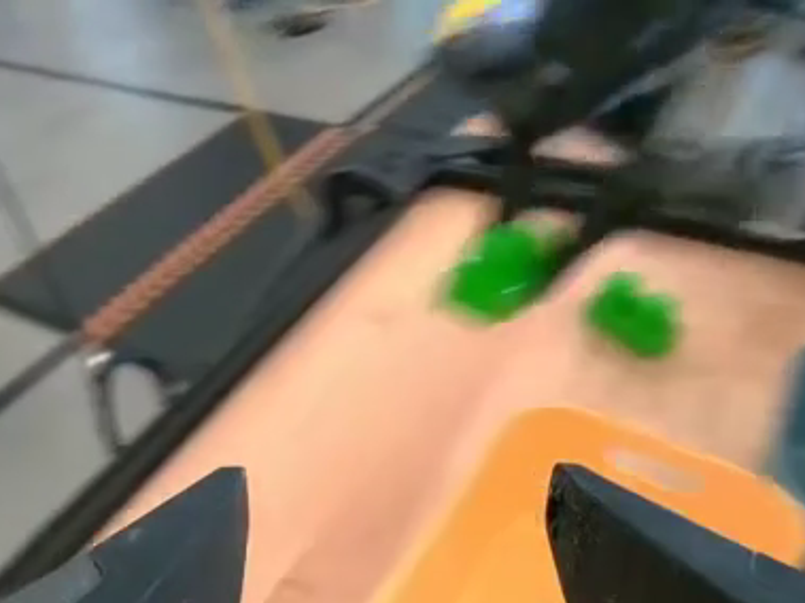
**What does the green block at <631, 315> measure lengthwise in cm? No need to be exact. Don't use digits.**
Six centimetres

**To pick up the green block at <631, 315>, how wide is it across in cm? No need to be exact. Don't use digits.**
Four centimetres

